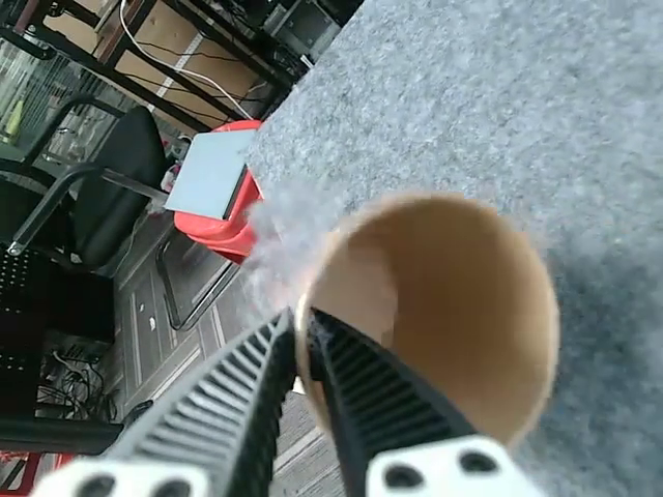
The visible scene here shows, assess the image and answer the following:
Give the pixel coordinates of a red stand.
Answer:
(223, 233)

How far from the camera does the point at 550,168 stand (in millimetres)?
165

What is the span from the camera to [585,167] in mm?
158

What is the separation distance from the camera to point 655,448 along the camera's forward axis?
127 millimetres

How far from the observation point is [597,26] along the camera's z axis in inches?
6.70

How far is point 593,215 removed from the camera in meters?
0.152

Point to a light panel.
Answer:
[208, 176]

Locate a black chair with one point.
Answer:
(94, 198)

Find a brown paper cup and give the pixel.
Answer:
[456, 312]

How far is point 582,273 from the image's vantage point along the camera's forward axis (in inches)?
5.88

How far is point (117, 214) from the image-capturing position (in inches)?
38.47

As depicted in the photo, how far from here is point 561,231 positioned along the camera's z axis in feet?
0.512

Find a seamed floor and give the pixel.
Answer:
(177, 343)

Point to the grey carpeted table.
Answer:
[518,104]
